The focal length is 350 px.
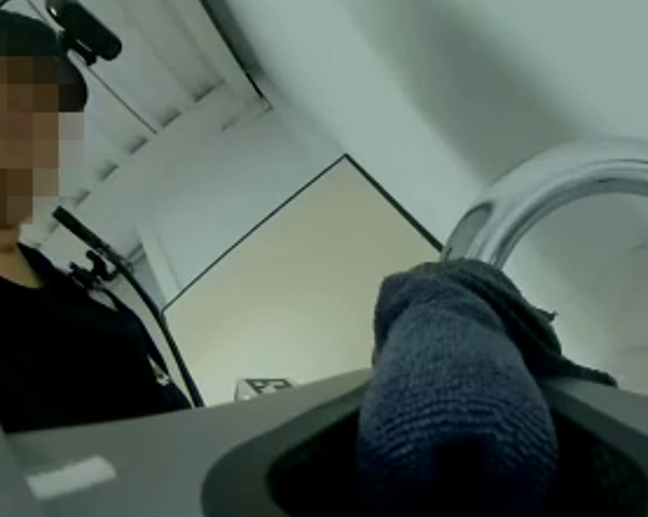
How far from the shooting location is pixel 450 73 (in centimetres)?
32.5

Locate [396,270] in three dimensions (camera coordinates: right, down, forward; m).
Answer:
(0.207, 0.037, 1.036)

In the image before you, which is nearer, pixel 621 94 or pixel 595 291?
pixel 621 94

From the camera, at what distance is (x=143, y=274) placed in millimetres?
2302

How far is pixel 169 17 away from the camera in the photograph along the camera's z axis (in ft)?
5.32

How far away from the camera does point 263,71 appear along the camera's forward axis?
76.78 inches

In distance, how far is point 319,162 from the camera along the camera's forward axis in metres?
1.74

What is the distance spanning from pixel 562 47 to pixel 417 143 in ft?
1.38

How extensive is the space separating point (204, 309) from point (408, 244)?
0.76 m

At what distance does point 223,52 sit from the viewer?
173.5 centimetres

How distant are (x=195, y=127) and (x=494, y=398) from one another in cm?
236.1

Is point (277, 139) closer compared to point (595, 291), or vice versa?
point (595, 291)

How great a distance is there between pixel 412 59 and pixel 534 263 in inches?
14.25

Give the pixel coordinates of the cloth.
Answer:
(455,426)

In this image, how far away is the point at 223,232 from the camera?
187.9cm

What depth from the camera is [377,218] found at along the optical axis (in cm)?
113.4

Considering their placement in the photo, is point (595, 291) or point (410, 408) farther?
point (595, 291)

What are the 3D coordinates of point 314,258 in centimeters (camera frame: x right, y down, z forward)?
(-3.0, 0.0, 118.5)
